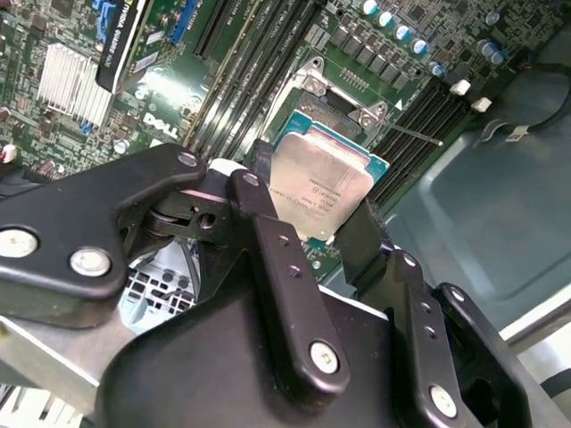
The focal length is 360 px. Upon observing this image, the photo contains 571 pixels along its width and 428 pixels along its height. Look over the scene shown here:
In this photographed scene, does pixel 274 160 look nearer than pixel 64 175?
Yes

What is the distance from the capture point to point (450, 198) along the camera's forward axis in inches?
9.80

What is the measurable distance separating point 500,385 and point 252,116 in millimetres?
215

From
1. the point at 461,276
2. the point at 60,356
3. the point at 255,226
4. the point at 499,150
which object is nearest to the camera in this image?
the point at 60,356

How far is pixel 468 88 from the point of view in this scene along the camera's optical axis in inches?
8.94

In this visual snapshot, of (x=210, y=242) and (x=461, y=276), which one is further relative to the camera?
(x=461, y=276)

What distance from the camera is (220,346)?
0.202 feet

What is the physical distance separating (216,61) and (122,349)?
21.8cm

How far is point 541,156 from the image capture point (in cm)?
19.7

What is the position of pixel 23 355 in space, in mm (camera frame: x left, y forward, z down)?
(43, 58, 24)

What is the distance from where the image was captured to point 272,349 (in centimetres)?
6.5

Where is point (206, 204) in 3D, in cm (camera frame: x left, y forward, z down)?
(2.2, 10.0, -0.2)

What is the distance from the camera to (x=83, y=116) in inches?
9.86

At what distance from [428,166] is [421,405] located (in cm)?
24.0

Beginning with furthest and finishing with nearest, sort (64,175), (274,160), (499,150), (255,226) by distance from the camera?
(64,175) > (499,150) > (274,160) > (255,226)

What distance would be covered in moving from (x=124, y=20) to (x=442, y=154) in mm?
228

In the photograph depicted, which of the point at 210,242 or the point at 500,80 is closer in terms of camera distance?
the point at 210,242

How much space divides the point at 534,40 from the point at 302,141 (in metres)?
0.199

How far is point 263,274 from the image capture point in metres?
0.075

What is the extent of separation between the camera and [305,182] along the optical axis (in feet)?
0.468

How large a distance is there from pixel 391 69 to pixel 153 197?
198 millimetres

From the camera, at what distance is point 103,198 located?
0.244ft

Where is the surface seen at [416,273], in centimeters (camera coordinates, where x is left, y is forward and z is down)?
(-4.3, 11.5, 2.0)
